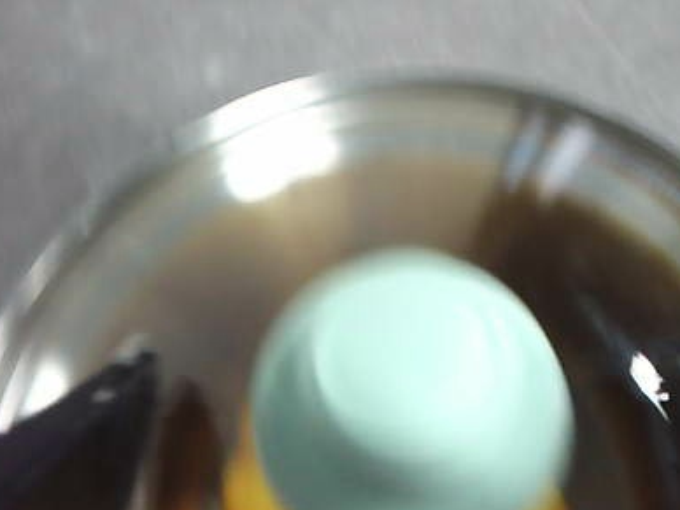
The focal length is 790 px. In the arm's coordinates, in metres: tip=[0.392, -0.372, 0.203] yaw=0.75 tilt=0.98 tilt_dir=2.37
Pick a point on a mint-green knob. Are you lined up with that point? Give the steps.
Mint-green knob: pixel (410, 398)
Where the gripper would land if it went straight down: (415, 371)
Gap right in the picture ~ 0.001 m
Gap up in the picture ~ -0.012 m
Picture right, in the arm's axes = (cos(yaw), sin(yaw)) = (cos(0.75), sin(0.75)) = (0.732, 0.682)
Picture up, in the arm's axes = (-sin(yaw), cos(yaw)) = (-0.682, 0.732)
Move = gap right * picture right + gap up * picture up = 0.001 * (0.732, 0.682) + (-0.012) * (-0.682, 0.732) = (0.009, -0.008) m
Target = tip + move = (0.392, -0.372) + (0.009, -0.008) = (0.401, -0.380) m
Distance to move = sqrt(0.009**2 + (-0.008)**2) = 0.012 m
Lined up (within 0.02 m)? 0.012 < 0.02, so yes
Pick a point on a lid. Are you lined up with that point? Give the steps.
Lid: pixel (360, 177)
Where the gripper would land if it went straight down: (415, 371)
Gap right in the picture ~ -0.014 m
Gap up in the picture ~ 0.060 m
Picture right, in the arm's axes = (cos(yaw), sin(yaw)) = (cos(0.75), sin(0.75)) = (0.732, 0.682)
Picture up, in the arm's axes = (-sin(yaw), cos(yaw)) = (-0.682, 0.732)
Move = gap right * picture right + gap up * picture up = -0.014 * (0.732, 0.682) + 0.060 * (-0.682, 0.732) = (-0.051, 0.034) m
Target = tip + move = (0.392, -0.372) + (-0.051, 0.034) = (0.341, -0.338) m
Distance to move = sqrt((-0.051)**2 + 0.034**2) = 0.061 m
Lined up (within 0.02 m)? 0.061 >= 0.02, so no
